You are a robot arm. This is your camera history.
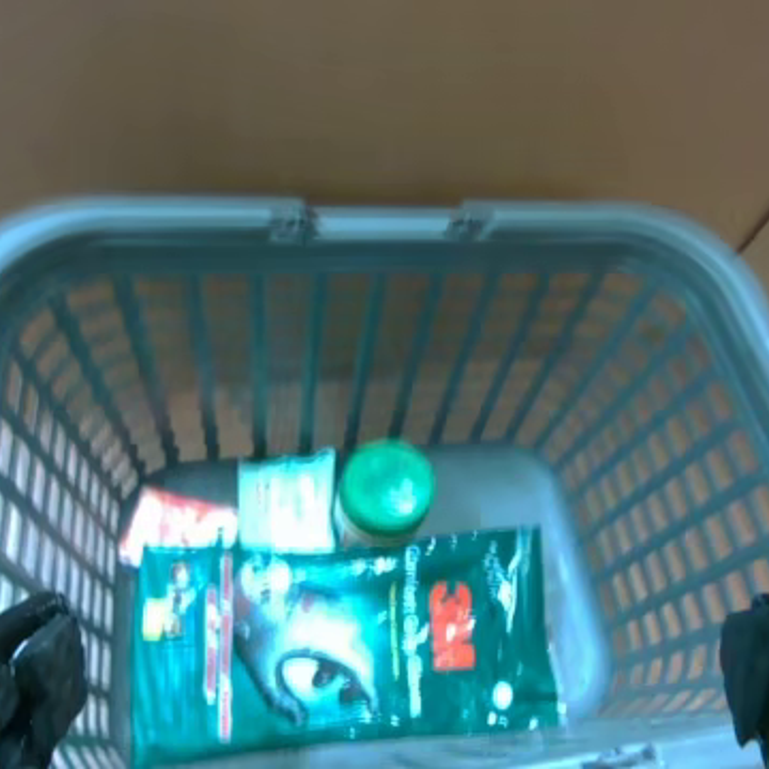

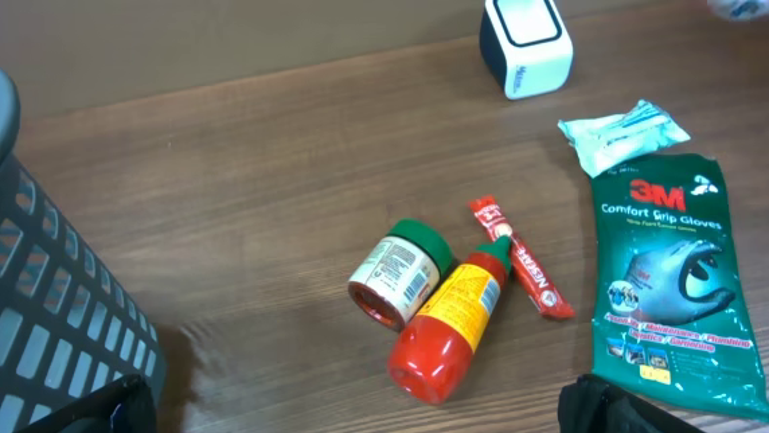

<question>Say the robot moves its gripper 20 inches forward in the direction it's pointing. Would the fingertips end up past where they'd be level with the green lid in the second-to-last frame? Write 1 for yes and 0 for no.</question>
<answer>1</answer>
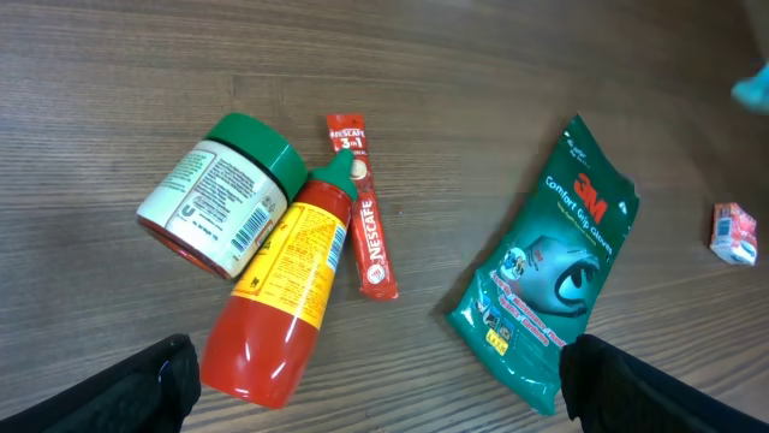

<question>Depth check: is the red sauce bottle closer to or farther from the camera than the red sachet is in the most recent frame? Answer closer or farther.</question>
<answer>Closer</answer>
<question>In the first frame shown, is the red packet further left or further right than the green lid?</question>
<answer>Left</answer>
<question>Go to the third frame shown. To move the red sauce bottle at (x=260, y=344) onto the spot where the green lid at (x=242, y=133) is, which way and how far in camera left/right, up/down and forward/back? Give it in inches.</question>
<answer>Left by 0.6 inches, up by 4.6 inches, forward by 0.6 inches</answer>
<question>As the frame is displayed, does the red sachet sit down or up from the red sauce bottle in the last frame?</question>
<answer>Up</answer>
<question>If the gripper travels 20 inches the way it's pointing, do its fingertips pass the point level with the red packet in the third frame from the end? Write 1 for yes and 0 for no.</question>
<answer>1</answer>
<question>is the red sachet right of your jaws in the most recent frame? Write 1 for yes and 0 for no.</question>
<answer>0</answer>
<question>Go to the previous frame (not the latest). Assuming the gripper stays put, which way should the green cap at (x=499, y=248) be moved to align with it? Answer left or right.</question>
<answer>Left</answer>
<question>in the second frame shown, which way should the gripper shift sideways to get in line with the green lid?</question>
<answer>Right</answer>
